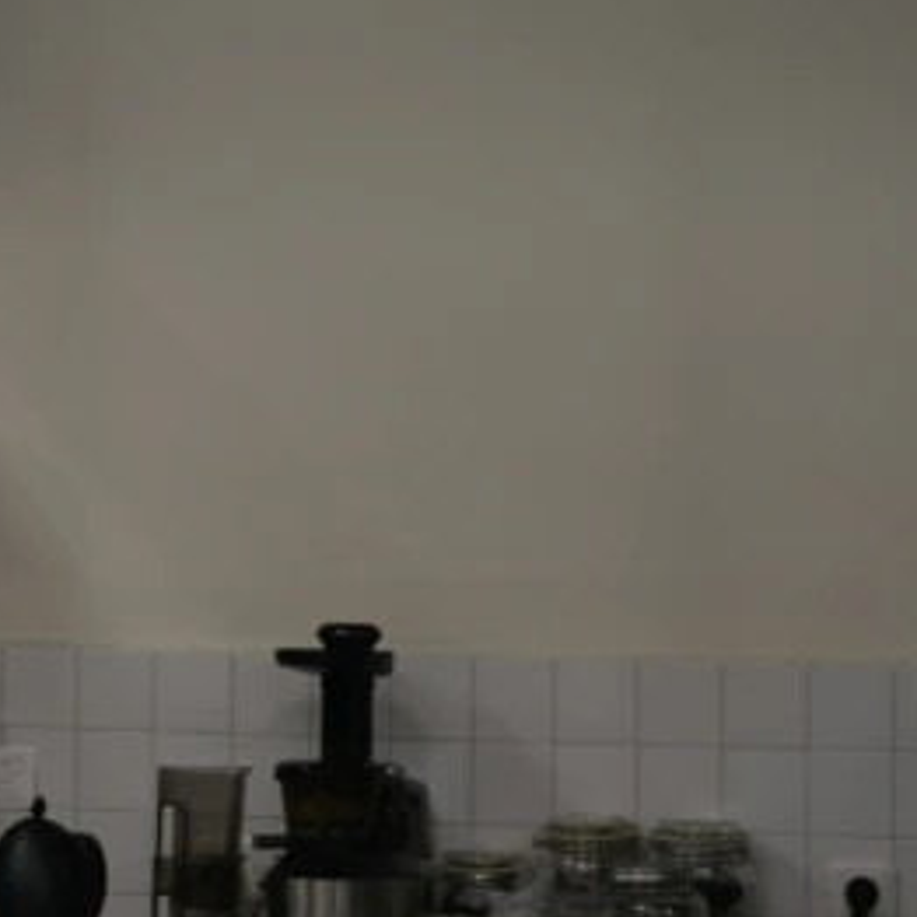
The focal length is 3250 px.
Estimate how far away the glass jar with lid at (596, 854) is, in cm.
480.5
